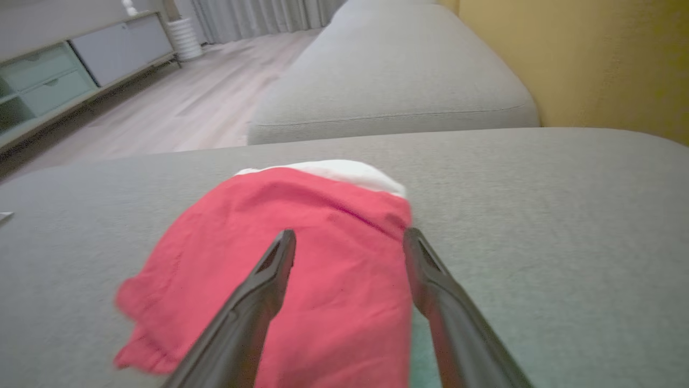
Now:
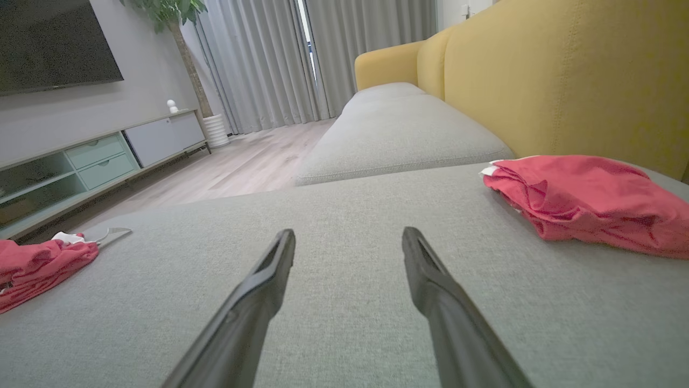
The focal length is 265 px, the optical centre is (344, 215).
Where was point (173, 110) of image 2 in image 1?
[131, 12]
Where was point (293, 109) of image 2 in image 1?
[278, 13]
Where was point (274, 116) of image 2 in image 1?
[255, 21]
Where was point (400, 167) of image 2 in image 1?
[385, 120]
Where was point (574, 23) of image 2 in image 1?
out of view
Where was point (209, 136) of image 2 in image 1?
[178, 46]
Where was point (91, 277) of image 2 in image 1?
out of view
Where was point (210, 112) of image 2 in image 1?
[177, 14]
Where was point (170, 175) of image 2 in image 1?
[134, 95]
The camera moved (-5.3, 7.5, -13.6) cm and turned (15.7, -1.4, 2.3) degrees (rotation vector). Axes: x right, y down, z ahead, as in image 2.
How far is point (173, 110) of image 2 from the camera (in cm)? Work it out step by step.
Match in image 1: (131, 12)
Lens distortion: too large to triangulate
Estimated depth: about 278.3 cm
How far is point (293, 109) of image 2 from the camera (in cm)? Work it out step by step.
Match in image 1: (278, 13)
Lens distortion: small
With the camera's turn undone = (278, 13) rotated by (-15.7, 1.4, -2.3) degrees = (288, 113)
Disparity in x = 288 - 293 = -5 px, too small to triangulate
Estimated depth: about 372.7 cm
